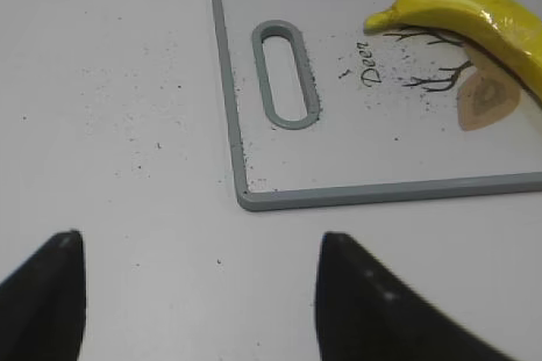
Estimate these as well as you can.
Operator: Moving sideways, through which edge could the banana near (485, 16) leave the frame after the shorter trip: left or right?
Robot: right
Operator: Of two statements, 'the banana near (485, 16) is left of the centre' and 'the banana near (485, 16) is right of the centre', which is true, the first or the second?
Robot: the second
